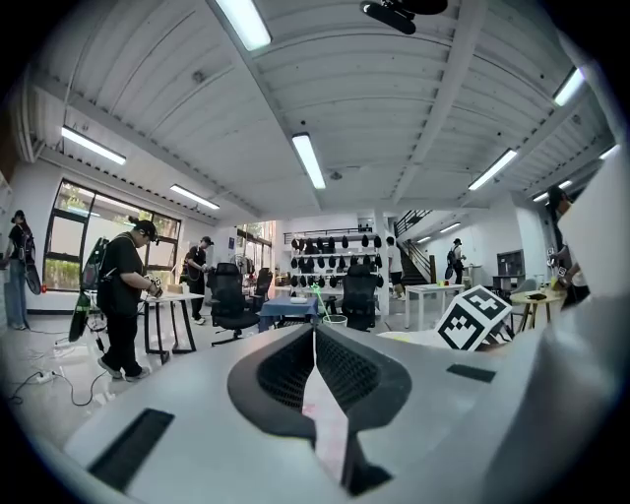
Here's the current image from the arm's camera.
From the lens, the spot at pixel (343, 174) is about 2.7 m away.
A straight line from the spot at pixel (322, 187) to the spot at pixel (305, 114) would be 1.3 m long.
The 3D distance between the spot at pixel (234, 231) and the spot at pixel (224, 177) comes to 2.8 m.
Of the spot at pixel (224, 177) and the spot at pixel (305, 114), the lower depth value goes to the spot at pixel (305, 114).
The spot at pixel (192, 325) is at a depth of 2.2 m.
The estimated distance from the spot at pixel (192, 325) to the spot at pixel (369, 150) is 4.5 m.
